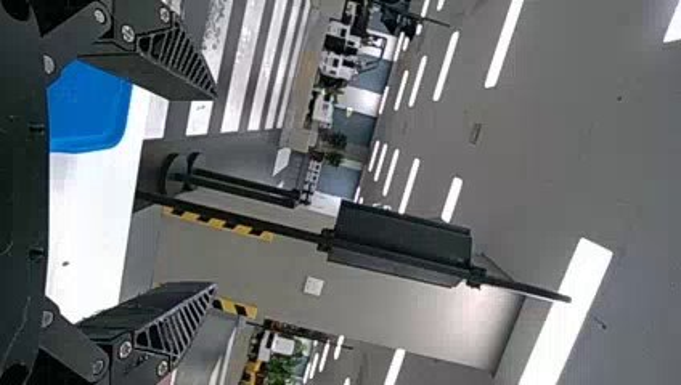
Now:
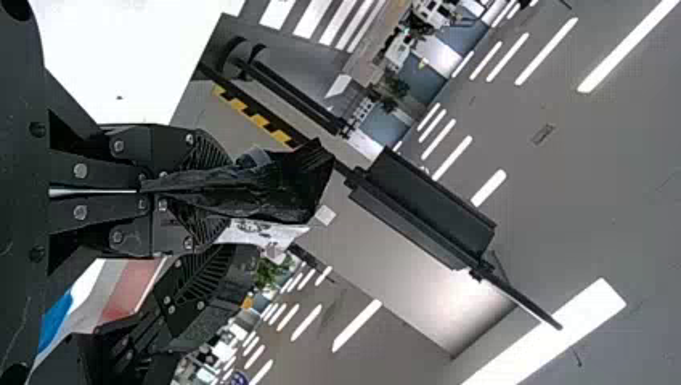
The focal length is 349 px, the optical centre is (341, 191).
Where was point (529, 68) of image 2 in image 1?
[439, 83]
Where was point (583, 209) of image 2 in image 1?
[538, 183]
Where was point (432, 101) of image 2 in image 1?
[372, 141]
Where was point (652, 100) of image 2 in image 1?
[545, 73]
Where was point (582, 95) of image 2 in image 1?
[490, 89]
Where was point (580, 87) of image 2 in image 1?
[486, 83]
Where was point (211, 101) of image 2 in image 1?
[163, 222]
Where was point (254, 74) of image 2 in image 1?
[197, 181]
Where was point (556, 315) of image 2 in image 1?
[561, 289]
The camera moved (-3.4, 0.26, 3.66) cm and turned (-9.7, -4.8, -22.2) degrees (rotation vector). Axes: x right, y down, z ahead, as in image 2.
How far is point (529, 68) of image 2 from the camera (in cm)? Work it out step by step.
In image 1: (439, 83)
Lens distortion: small
Without the rotation = (439, 83) rotated by (9.7, 4.8, 22.2) degrees = (527, 68)
Shift in x = 527 - 529 = -2 px, too small to triangulate
Depth ≈ 586.8 cm
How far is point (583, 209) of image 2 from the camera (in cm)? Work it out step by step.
In image 1: (538, 183)
Lens distortion: small
Without the rotation = (538, 183) rotated by (9.7, 4.8, 22.2) degrees = (577, 208)
Shift in x = 577 - 583 = -6 px, too small to triangulate
Depth ≈ 256.2 cm
